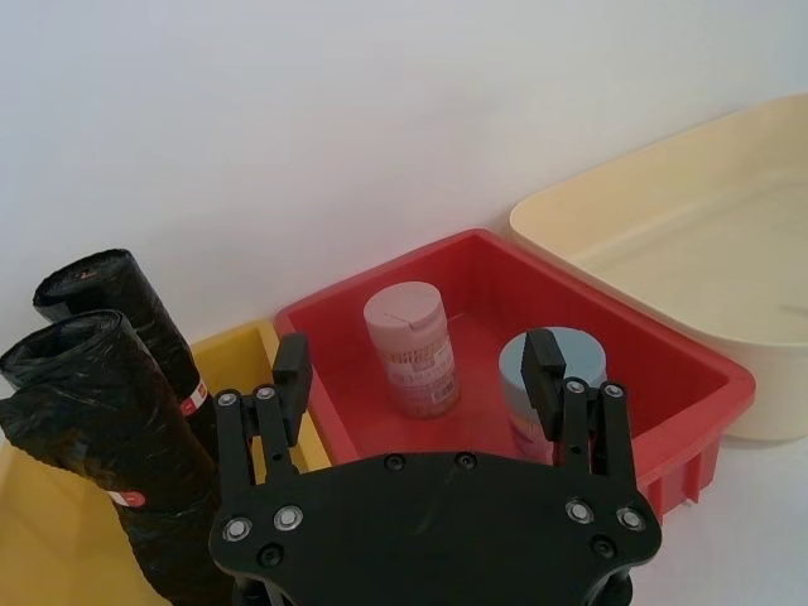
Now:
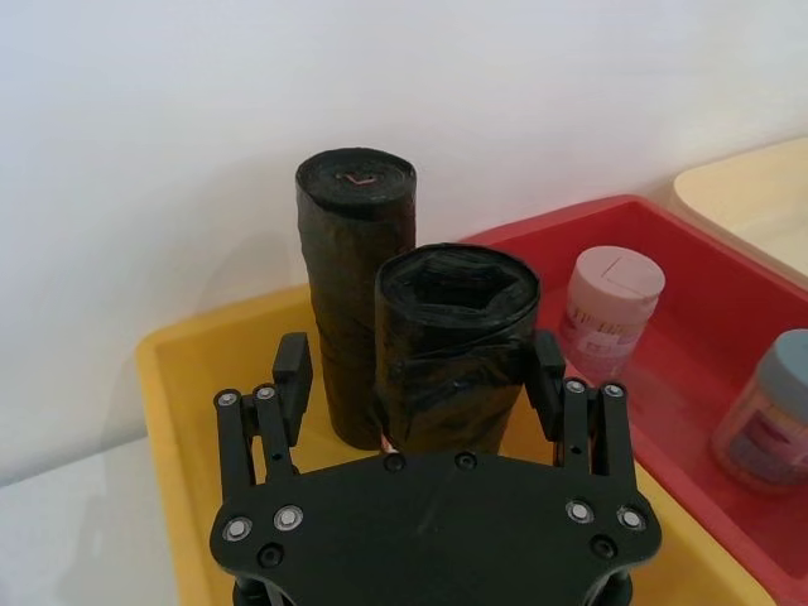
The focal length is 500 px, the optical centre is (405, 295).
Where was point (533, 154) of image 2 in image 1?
[355, 215]
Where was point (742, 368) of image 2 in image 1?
hidden
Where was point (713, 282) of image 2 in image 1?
[536, 295]
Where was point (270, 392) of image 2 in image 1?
on the gripper
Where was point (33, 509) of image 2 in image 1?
out of view
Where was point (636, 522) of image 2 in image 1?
on the gripper
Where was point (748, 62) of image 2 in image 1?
[561, 86]
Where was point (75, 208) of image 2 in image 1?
out of view
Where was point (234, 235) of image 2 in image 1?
hidden
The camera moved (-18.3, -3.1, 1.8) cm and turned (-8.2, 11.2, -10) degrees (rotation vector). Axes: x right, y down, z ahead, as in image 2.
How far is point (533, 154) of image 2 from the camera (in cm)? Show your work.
Match in image 1: (355, 215)
Lens distortion: small
Without the rotation = (355, 215) rotated by (8.2, -11.2, 10) degrees = (272, 118)
Parallax in x = 272 − 533 = -261 px
Pixels from centre = 272 − 405 = -133 px
Depth = (focal length × move right − pixels from centre × move ahead) ÷ parallax = (500 × (-18.3) − (-133) × 1.8) ÷ (-261) = (-9150 − (-239.4)) ÷ (-261) = -8910.6 ÷ (-261) = 34.1 cm
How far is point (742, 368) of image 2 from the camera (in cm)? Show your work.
Match in image 1: hidden, so can't triangulate
Estimated depth ≈ 32.7 cm
